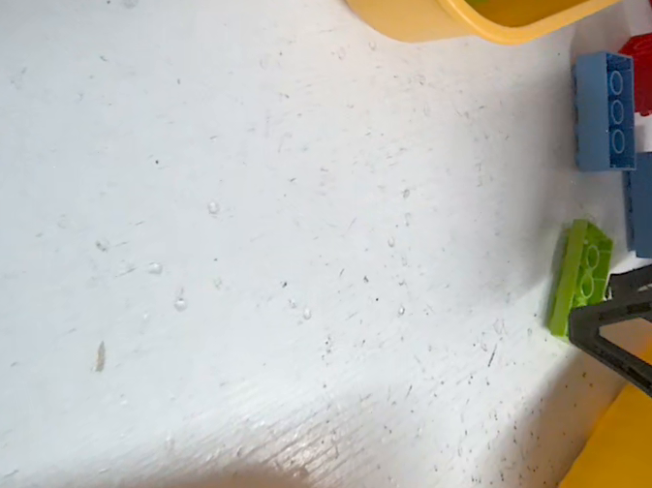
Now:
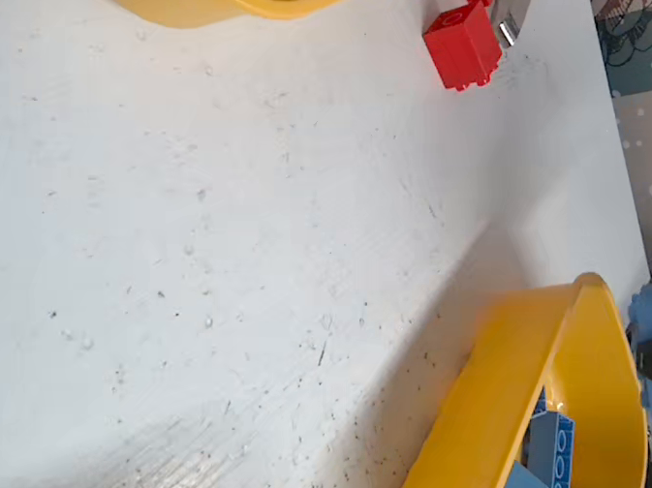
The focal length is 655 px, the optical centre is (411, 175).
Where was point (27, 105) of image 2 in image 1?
[281, 101]
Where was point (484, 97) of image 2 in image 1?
out of view
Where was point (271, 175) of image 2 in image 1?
[465, 182]
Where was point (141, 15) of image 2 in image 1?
[377, 28]
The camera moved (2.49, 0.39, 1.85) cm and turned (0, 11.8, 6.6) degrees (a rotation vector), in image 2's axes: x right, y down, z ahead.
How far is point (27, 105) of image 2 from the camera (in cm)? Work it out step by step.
Same point in image 1: (281, 101)
Lens distortion: small
Corrected for the turn = (281, 101) rotated by (0, -11.8, -6.6) degrees = (124, 121)
Disparity in x = 124 − 27 = 97 px
Pixels from centre = 124 − 411 = -287 px
Depth = (focal length × move right − pixels from centre × move ahead) ÷ disparity = (655 × 2.49 − (-287) × 1.85) ÷ 97 = (1630.95 − (-530.95)) ÷ 97 = 2161.9 ÷ 97 = 22.3 cm
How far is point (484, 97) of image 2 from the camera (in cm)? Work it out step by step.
Same point in image 1: out of view, so can't triangulate
Depth by eye ≈ 47.6 cm
